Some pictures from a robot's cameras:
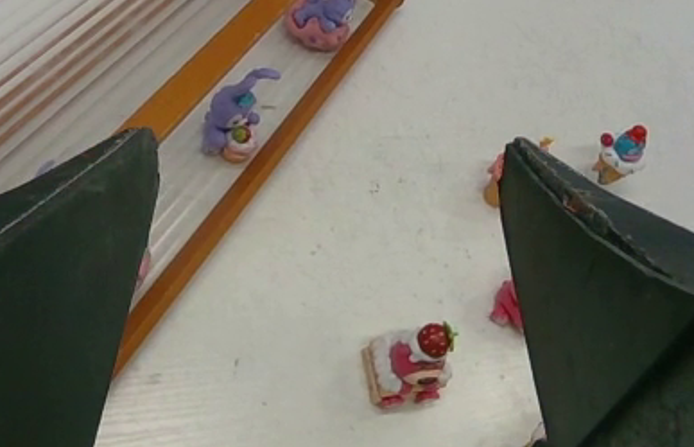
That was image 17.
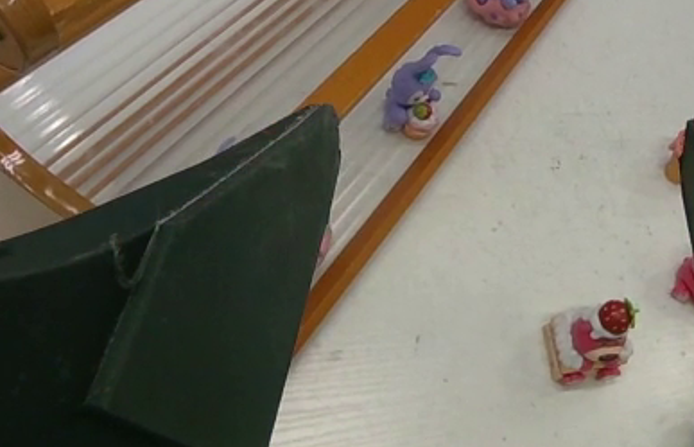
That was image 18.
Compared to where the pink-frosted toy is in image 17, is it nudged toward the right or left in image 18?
right
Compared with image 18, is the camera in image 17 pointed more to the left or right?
right
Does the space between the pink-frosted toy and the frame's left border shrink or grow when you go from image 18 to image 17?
shrink
